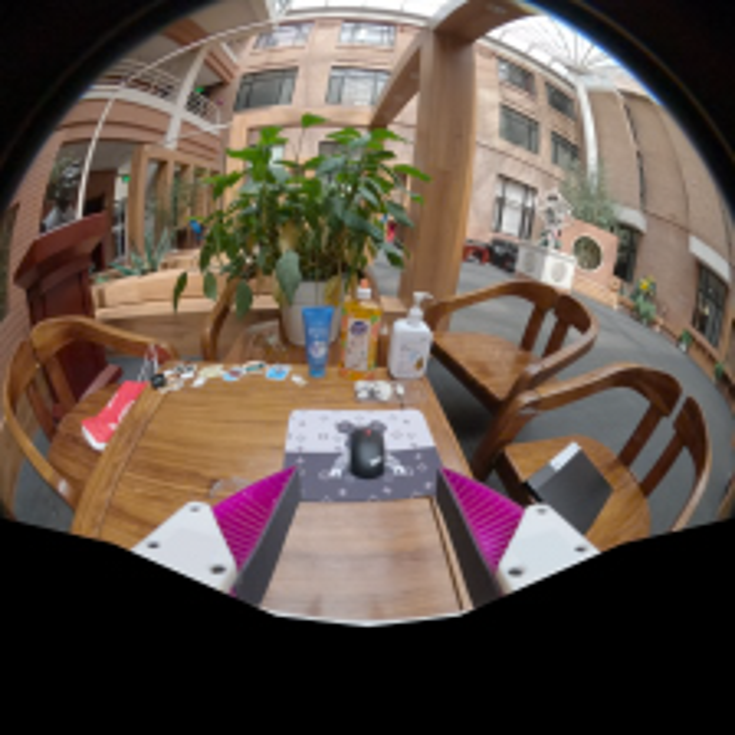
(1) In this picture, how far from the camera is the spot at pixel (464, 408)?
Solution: 1599 millimetres
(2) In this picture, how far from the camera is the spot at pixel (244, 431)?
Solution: 472 millimetres
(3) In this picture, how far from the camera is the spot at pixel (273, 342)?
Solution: 1126 millimetres
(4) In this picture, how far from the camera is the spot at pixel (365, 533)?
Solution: 335 millimetres
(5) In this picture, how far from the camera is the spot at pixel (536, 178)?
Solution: 5454 millimetres
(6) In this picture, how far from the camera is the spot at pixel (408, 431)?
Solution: 511 millimetres
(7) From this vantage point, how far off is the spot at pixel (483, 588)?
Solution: 63 millimetres
